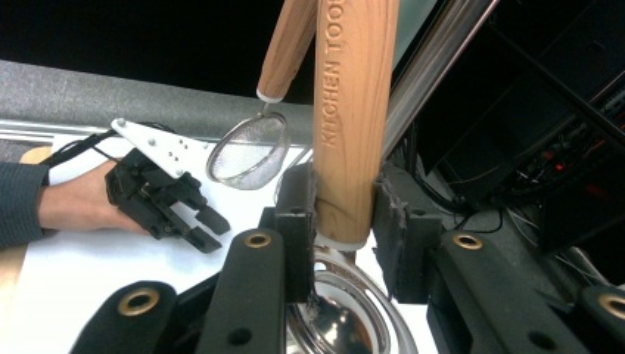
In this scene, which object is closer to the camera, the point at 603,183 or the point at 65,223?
the point at 65,223

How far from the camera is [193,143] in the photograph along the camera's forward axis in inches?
12.96

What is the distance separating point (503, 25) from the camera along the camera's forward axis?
4.121 ft

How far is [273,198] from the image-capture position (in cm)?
49.6

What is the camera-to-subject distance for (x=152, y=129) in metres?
0.298

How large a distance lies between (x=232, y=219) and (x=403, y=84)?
1.135 ft

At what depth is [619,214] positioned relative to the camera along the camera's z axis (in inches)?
47.78

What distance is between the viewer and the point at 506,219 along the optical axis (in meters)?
1.778

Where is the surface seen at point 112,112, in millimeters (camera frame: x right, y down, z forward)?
(-806, -257, 1289)

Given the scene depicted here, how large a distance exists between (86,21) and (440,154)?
57.85 inches

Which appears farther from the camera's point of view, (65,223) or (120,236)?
(120,236)

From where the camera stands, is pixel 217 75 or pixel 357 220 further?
pixel 217 75

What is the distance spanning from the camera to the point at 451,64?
0.145 meters

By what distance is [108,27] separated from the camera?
104.7cm

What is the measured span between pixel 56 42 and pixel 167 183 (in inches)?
43.26

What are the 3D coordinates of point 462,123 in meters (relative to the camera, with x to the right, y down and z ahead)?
(0.653, -0.231, 1.387)

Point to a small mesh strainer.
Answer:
(245,152)

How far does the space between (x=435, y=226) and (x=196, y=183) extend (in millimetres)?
349
